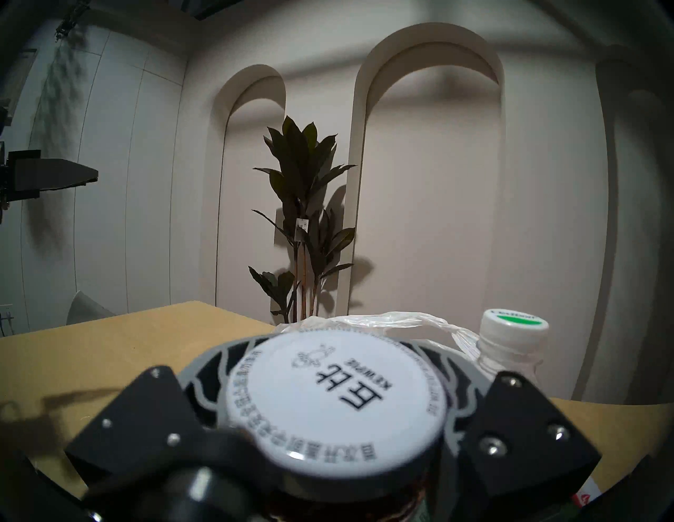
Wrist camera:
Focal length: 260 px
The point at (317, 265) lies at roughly 57 inches from the camera.
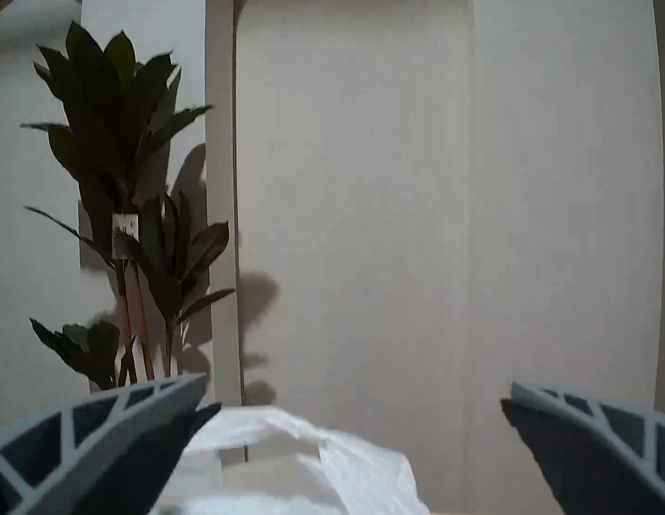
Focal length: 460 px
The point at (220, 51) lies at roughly 58 inches from the camera.
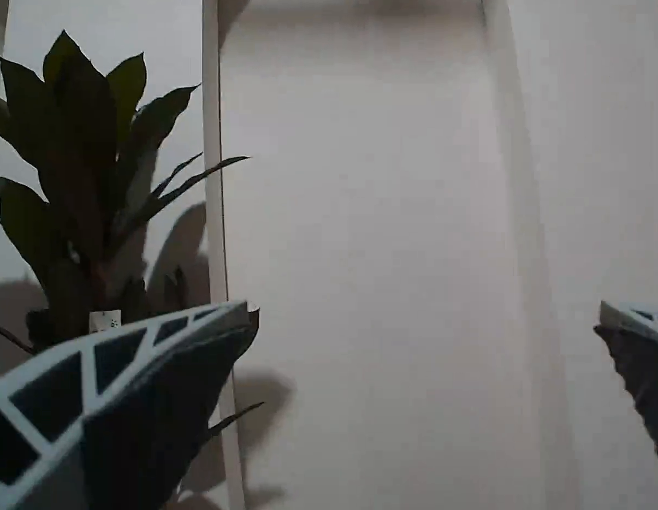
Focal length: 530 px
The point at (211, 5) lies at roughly 54 inches from the camera.
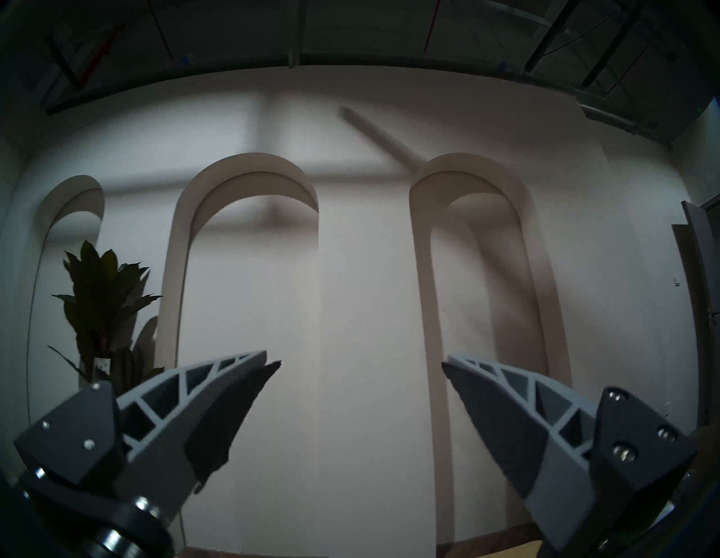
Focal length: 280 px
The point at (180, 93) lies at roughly 66 inches from the camera.
